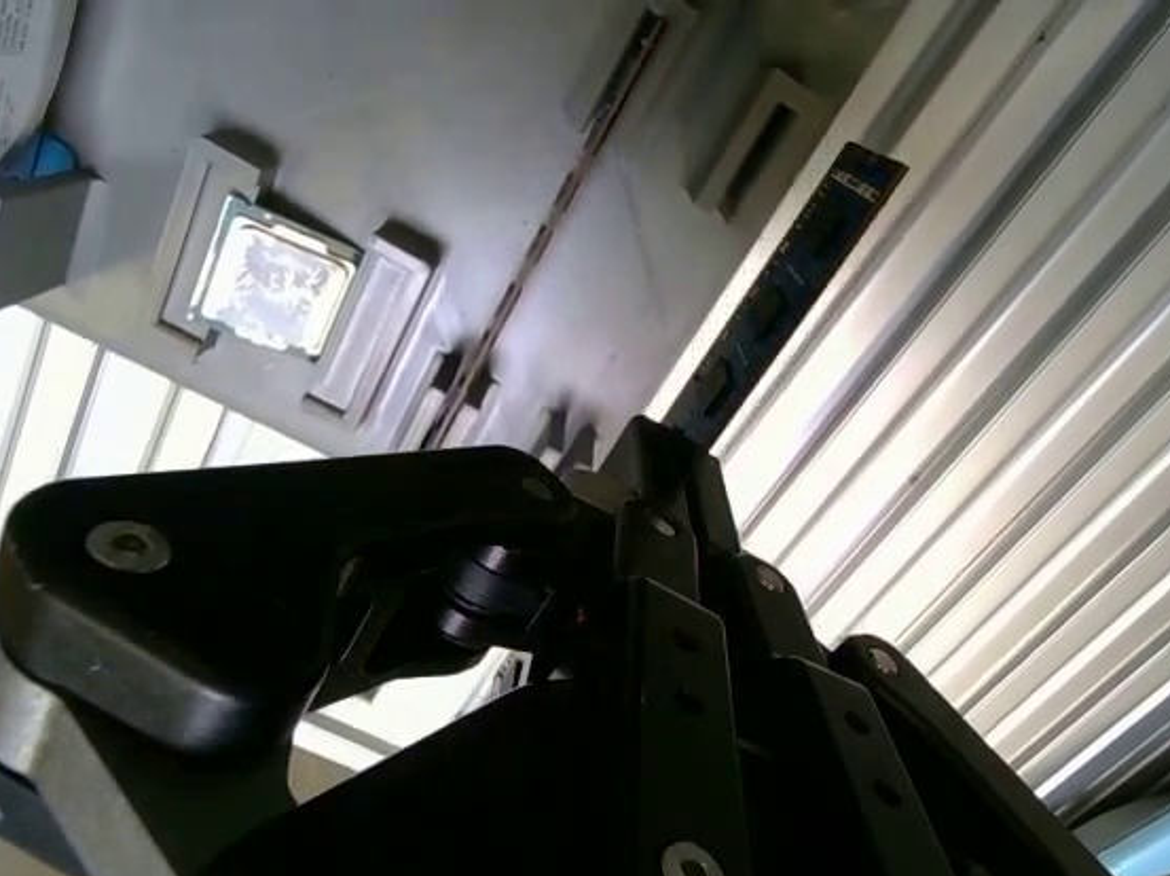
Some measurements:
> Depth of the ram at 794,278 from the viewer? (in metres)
about 0.139 m
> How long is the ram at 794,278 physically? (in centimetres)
about 5.6 cm
